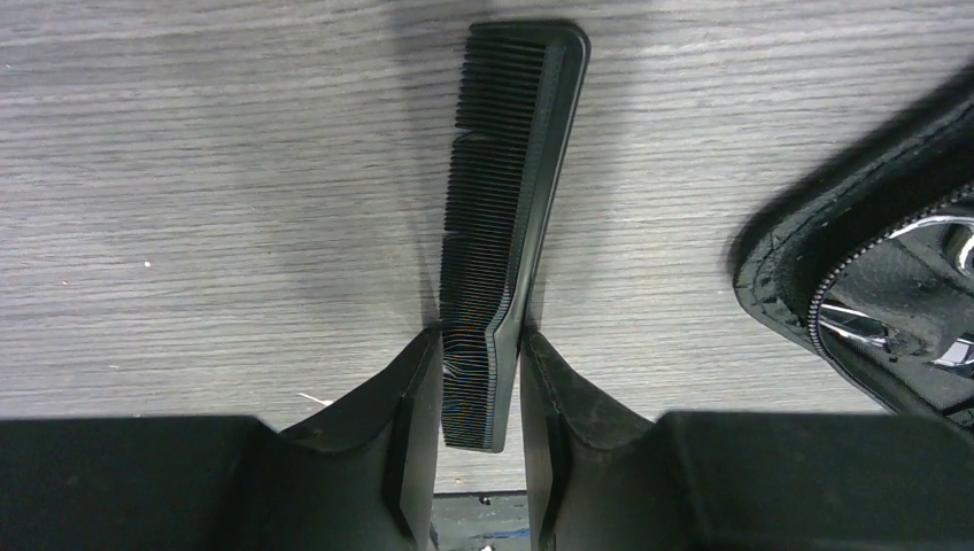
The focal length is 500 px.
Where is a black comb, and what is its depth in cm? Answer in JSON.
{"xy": [525, 60], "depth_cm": 8.5}
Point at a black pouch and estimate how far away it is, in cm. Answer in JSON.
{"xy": [817, 270], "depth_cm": 11.1}
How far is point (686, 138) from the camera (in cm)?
9.8
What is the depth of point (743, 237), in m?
0.12
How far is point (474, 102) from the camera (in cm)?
9.1
